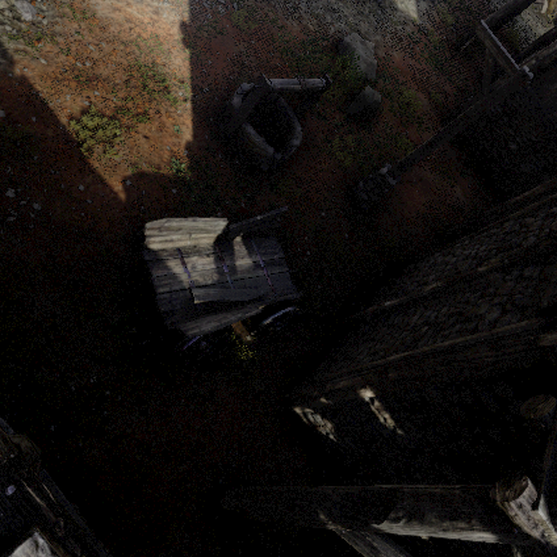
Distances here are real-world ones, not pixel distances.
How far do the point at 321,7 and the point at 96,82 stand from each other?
358 inches

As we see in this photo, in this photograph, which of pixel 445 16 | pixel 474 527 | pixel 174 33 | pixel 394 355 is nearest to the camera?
pixel 474 527

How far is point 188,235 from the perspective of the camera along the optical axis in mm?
7465

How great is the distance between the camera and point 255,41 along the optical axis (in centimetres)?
1195

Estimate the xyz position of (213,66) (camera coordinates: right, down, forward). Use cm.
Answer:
(-168, -544, 1072)

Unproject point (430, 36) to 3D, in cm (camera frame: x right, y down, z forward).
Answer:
(624, -1003, 1757)

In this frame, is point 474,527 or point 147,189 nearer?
point 474,527

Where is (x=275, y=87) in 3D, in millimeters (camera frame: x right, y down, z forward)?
(-80, -4026, 8846)

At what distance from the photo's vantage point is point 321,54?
43.4 ft

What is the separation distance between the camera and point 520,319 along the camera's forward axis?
530 cm

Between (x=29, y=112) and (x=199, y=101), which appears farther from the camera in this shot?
(x=199, y=101)

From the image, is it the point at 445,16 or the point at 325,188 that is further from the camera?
the point at 445,16

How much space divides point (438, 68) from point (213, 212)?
13.1 meters

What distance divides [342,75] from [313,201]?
209 inches

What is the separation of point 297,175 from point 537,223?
5552 mm

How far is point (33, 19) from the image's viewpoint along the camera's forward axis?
847cm

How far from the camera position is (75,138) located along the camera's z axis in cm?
801

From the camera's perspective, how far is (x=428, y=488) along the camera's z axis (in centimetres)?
406

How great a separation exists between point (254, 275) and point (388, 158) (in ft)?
24.3

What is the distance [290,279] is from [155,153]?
13.2 ft

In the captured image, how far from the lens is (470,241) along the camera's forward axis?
9.70 meters

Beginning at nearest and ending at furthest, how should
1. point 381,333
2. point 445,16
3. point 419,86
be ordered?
point 381,333
point 419,86
point 445,16

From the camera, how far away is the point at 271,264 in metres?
8.66
